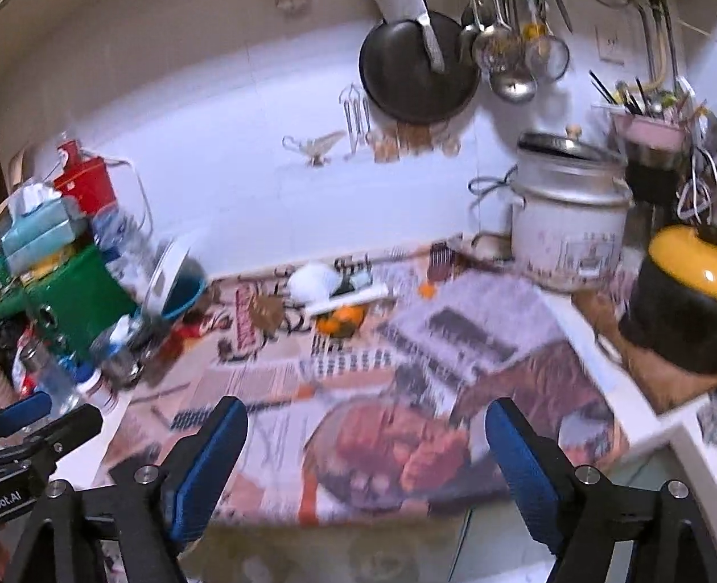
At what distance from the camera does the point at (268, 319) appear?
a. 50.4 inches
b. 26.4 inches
b
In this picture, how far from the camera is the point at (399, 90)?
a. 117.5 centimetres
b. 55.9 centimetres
b
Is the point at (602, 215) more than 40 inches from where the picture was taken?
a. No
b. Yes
a
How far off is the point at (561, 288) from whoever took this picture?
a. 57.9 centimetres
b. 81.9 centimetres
a
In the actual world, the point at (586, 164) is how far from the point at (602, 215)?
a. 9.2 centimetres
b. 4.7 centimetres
a
